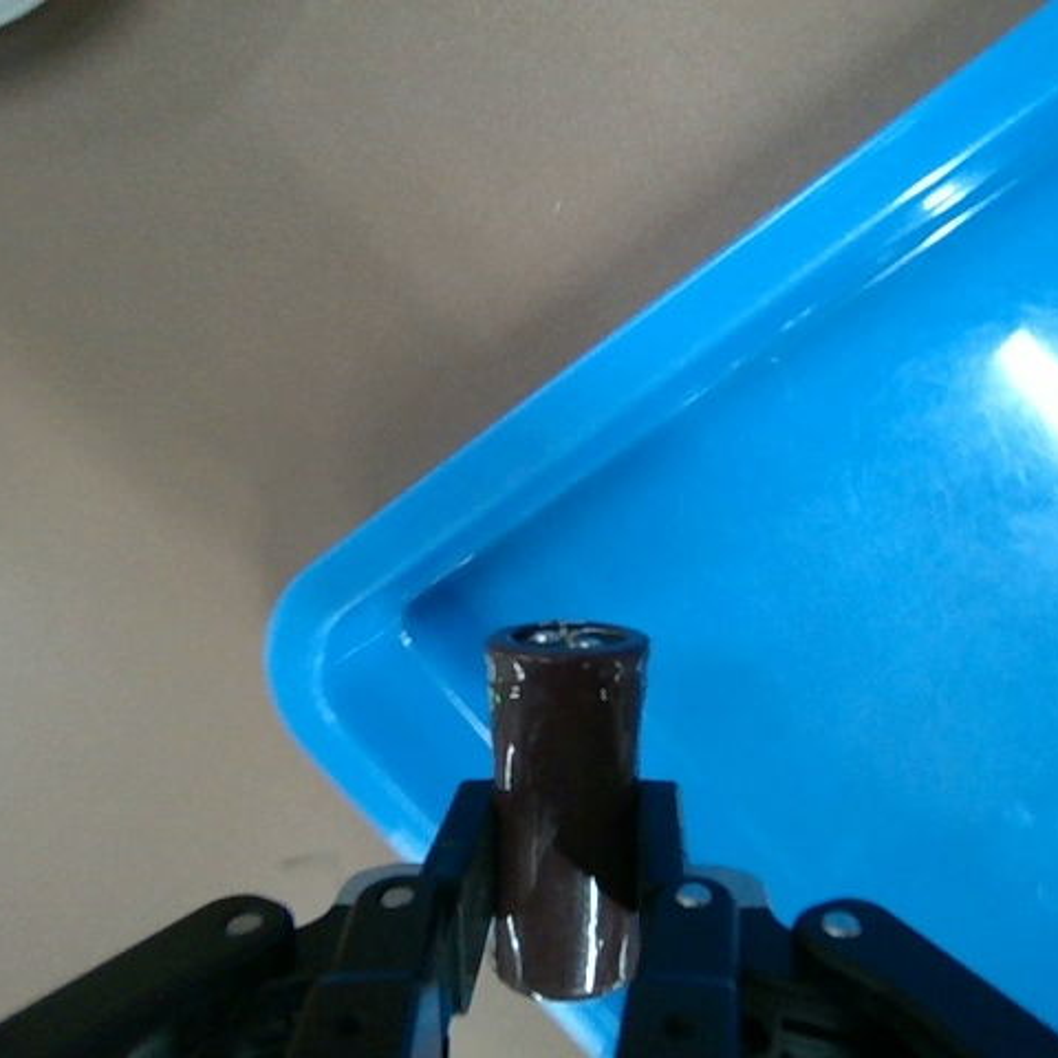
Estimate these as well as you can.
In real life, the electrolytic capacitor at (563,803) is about 0.06 m long.
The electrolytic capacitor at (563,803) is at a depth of 0.14 m.
